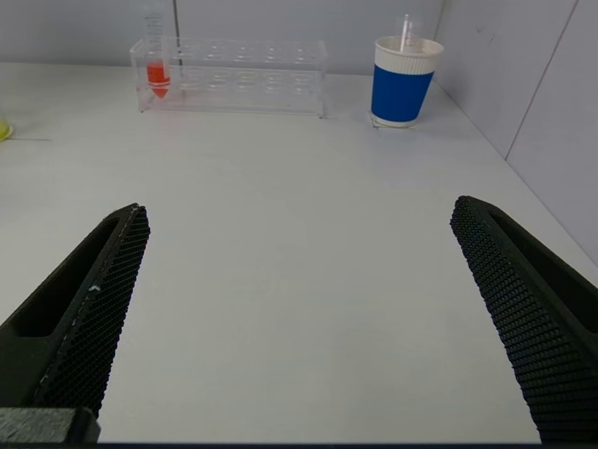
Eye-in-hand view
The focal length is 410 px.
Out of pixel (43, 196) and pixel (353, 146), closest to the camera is pixel (43, 196).
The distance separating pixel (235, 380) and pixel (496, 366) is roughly 6.2 inches.
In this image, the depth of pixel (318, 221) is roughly 13.9 inches.
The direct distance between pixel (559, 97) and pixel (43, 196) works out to 18.9 inches.
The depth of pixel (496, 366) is 9.9 inches.
